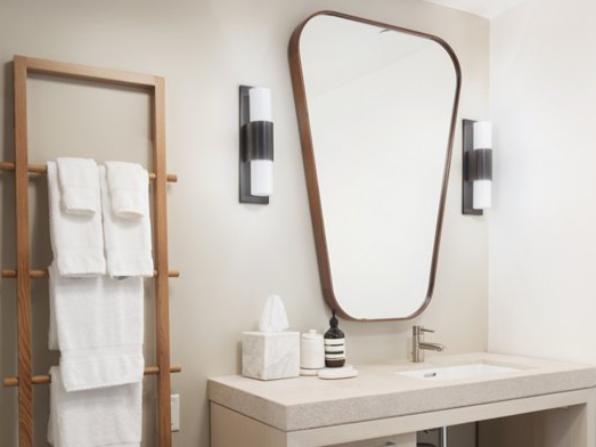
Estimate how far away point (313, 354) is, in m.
2.332
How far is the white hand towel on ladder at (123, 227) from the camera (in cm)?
195.4
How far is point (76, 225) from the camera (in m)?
1.886
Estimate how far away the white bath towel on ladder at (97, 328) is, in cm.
193.0
